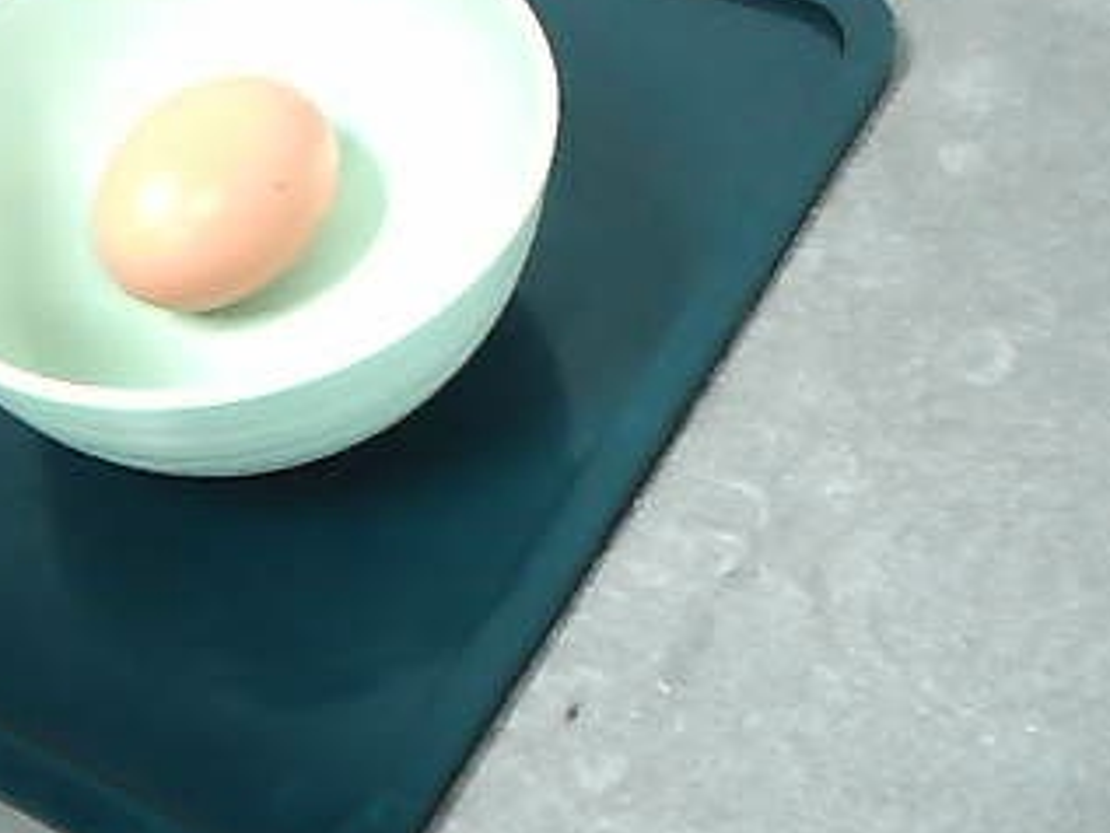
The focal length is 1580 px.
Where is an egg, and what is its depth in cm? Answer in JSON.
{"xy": [211, 190], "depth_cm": 31.6}
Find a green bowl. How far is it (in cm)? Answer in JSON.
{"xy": [19, 204], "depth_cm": 32.1}
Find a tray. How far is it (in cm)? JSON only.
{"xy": [306, 656], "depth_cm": 31.0}
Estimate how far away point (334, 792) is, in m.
0.295
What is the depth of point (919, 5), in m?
0.385
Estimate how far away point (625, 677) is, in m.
0.304
